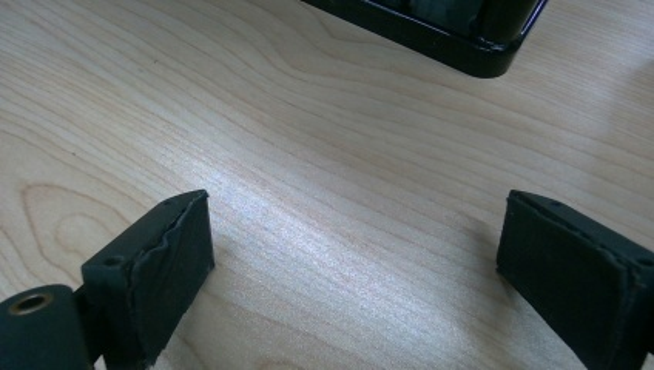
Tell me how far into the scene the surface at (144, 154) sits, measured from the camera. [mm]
116 mm
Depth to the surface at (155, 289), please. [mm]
60 mm
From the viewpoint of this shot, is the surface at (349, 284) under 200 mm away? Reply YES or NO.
YES
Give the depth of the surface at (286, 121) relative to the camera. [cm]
12.3 cm
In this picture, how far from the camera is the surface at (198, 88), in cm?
13.1 cm
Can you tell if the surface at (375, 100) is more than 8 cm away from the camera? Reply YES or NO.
YES
